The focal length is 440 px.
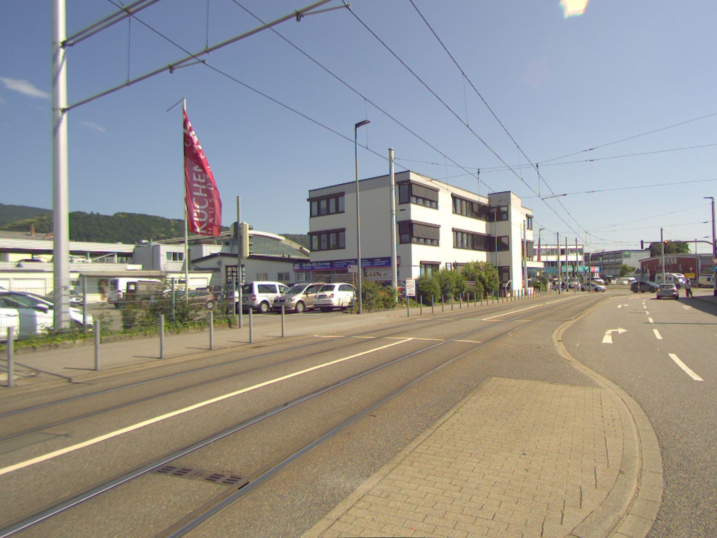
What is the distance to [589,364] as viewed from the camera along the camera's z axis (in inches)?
319

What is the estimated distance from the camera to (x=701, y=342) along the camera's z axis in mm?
10510

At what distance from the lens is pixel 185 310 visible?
14149 millimetres

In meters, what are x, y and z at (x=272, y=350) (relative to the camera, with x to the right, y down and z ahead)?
(-1.96, 1.80, 10.25)

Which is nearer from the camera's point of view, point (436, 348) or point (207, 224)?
point (436, 348)

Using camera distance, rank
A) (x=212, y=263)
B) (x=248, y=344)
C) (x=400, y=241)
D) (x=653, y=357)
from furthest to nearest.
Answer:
(x=212, y=263) → (x=400, y=241) → (x=248, y=344) → (x=653, y=357)

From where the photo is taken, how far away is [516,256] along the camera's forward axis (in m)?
53.4

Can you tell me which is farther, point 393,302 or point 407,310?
point 393,302

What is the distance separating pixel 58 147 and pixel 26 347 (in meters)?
4.59

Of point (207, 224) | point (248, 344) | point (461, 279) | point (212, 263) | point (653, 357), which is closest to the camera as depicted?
point (653, 357)

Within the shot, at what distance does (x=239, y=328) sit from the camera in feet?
47.1

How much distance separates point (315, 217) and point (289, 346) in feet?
119

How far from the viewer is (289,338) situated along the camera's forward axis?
506 inches

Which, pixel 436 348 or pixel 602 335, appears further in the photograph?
pixel 602 335

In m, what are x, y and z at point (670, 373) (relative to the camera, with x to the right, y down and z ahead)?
(5.37, 1.72, 7.23)

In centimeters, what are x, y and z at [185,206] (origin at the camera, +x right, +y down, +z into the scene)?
(-589, -206, 1553)

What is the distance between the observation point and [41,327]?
11.2 meters

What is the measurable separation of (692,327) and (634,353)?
7014 millimetres

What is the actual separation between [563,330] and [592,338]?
81.7 inches

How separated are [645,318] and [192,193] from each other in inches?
709

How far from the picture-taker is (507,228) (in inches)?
2004

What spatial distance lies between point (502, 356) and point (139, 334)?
9.76 metres

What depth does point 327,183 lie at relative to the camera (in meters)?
45.4
